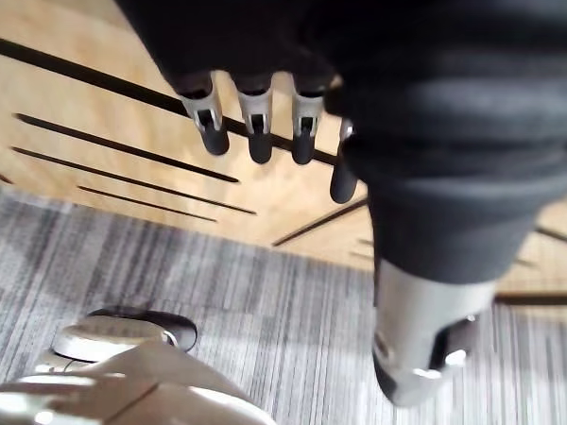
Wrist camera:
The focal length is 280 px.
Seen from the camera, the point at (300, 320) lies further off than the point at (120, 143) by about 38.5 cm.
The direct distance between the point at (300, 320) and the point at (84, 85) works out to 61.5 cm.
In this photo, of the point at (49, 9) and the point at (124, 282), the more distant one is the point at (124, 282).
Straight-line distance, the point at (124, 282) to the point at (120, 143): 38.9 cm.
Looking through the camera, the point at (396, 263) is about 7.6 cm away.
